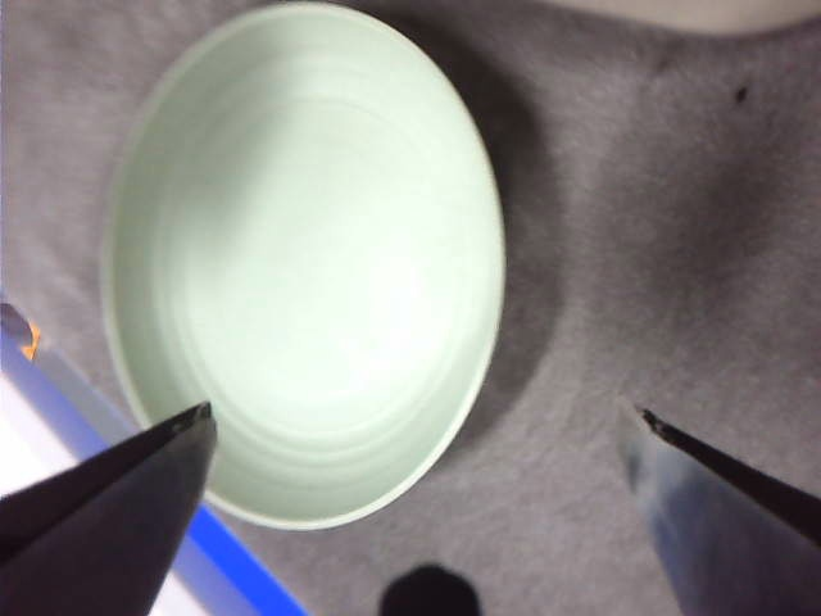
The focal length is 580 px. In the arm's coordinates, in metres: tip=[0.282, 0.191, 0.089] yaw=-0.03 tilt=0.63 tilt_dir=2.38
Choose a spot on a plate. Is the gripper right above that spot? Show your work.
Plate: pixel (302, 258)
Spot straight below the gripper: (521, 389)
Error right in the picture ≈ -0.094 m
Error up in the picture ≈ 0.048 m
Picture right, in the arm's axes = (cos(yaw), sin(yaw)) = (cos(-0.03), sin(-0.03)) = (1.000, -0.030)
Picture up, in the arm's axes = (-sin(yaw), cos(yaw)) = (0.030, 1.000)
Move = error right × picture right + error up × picture up = -0.094 × (1.000, -0.030) + 0.048 × (0.030, 1.000) = (-0.093, 0.051) m
New position = tip + move = (0.282, 0.191) + (-0.093, 0.051) = (0.189, 0.242) m
Length of the move = √((-0.093)² + 0.051²) = 0.106 m
Lined up (within 0.02 m)? 0.106 ≥ 0.02, so no
